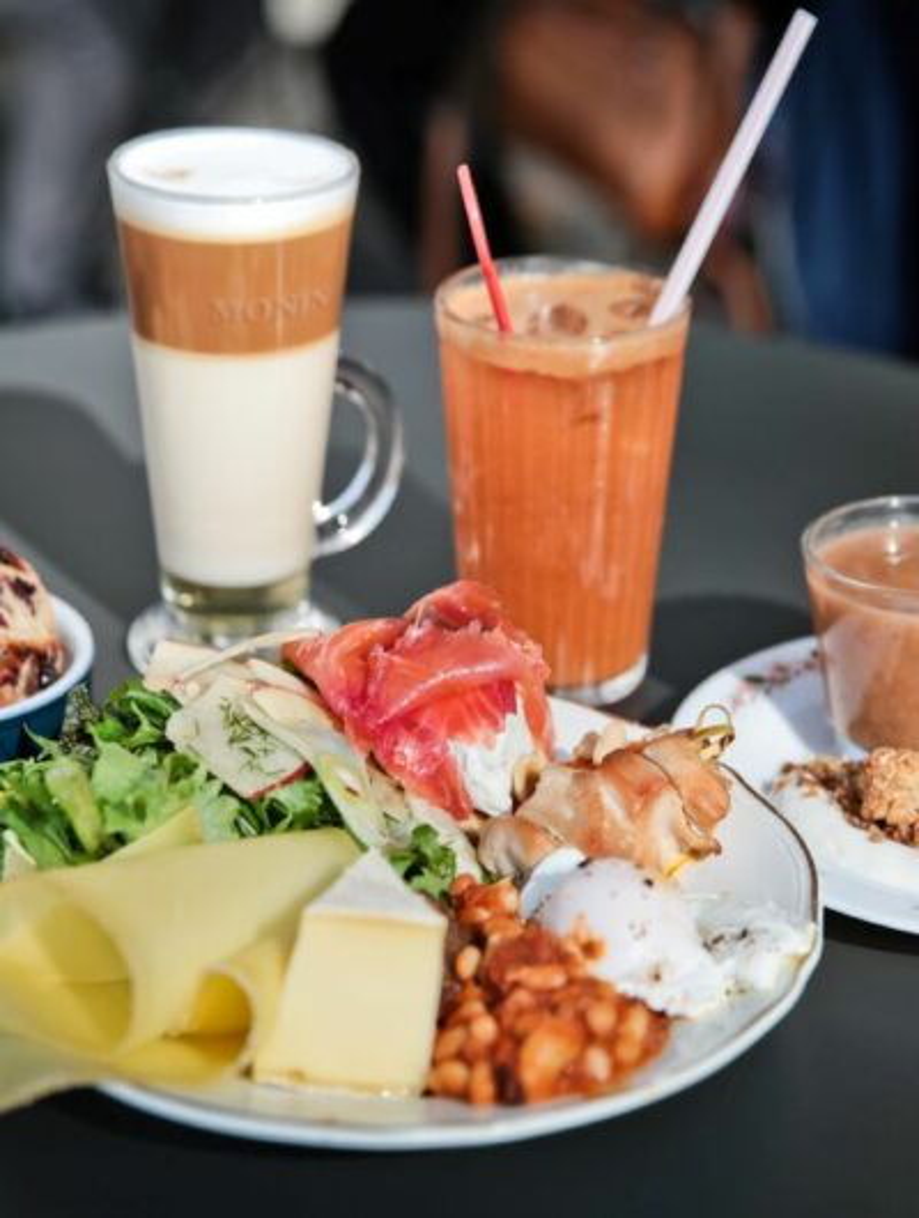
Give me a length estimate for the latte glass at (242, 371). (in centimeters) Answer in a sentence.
It comes to about 15.6 centimetres.

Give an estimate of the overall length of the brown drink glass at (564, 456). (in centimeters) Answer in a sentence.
My estimate is 13.8 centimetres.

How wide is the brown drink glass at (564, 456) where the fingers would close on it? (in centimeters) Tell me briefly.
roughly 6.7 centimetres

